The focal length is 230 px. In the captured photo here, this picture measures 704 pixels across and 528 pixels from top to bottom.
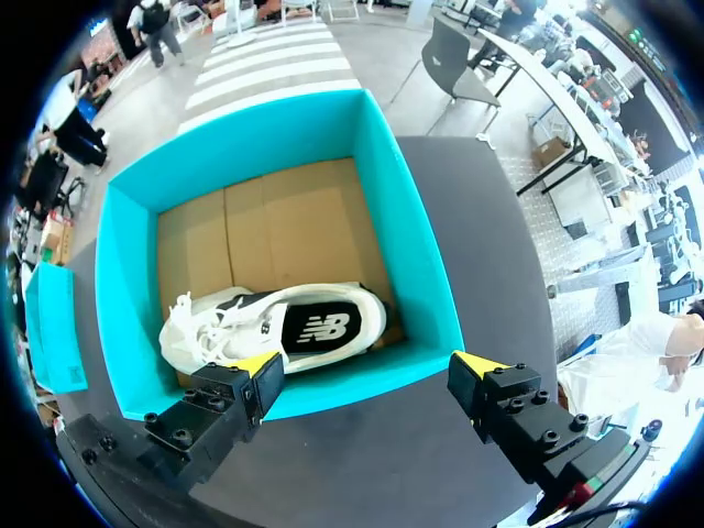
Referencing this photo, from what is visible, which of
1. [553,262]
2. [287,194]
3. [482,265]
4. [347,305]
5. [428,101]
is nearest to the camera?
[347,305]

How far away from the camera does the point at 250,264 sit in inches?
11.29

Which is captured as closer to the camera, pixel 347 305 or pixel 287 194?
pixel 347 305

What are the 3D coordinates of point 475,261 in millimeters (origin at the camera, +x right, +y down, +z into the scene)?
(175, -15, 347)

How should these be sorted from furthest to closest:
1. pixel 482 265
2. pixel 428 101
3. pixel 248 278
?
pixel 428 101 → pixel 482 265 → pixel 248 278

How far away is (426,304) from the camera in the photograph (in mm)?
214

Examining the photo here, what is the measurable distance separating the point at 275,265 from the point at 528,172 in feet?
6.682

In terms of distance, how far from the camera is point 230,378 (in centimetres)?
6.6

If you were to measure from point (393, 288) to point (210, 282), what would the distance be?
0.844 ft

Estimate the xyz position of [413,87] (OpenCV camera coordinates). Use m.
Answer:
(0.377, -1.519, 1.452)

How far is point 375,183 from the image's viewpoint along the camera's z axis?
270 millimetres

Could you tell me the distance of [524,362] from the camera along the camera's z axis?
330 mm

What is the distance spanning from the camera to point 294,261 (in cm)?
29.7

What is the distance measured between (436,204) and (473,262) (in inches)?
4.40

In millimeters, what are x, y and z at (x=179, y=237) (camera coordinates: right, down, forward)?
(-293, -53, 272)

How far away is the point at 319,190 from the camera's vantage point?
0.318 metres

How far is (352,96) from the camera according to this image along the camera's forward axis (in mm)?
211

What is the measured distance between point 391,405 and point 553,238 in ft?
6.053

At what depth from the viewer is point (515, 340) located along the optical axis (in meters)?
0.333

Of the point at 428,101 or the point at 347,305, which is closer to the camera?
the point at 347,305

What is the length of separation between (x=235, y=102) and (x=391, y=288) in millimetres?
1877

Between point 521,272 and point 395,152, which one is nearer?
point 395,152

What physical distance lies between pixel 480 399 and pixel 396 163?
0.197m
